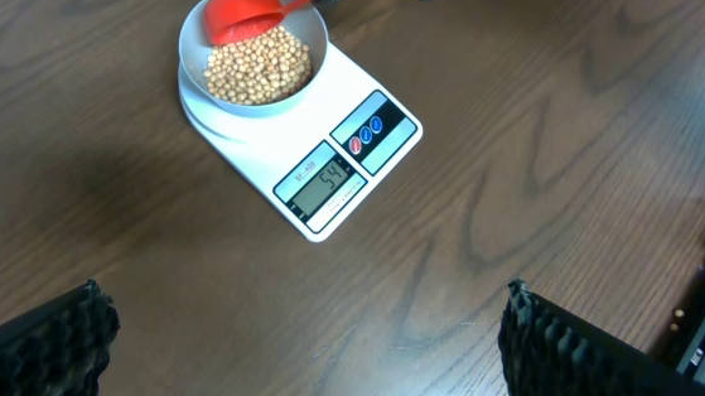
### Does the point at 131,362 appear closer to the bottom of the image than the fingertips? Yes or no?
Yes.

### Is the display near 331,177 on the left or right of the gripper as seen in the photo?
right

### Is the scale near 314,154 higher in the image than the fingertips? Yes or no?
Yes.

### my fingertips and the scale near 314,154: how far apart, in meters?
Roughly 0.275 meters.

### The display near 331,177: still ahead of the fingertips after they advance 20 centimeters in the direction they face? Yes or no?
Yes

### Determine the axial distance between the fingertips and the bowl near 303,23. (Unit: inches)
It's 12.0 inches.

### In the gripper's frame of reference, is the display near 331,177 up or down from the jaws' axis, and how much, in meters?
The up/down offset of the display near 331,177 from the tool axis, in the gripper frame, is 0.095 meters down.

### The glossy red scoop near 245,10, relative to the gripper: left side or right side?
The answer is left.

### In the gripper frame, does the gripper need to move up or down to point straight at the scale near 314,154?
To aim directly at the scale near 314,154, the end effector must shift, in its own frame, down.

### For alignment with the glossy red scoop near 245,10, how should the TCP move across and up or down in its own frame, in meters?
Move 0.048 meters to the left and 0.045 meters up.

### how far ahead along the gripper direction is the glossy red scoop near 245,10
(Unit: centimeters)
I'd say 24.8 centimeters.

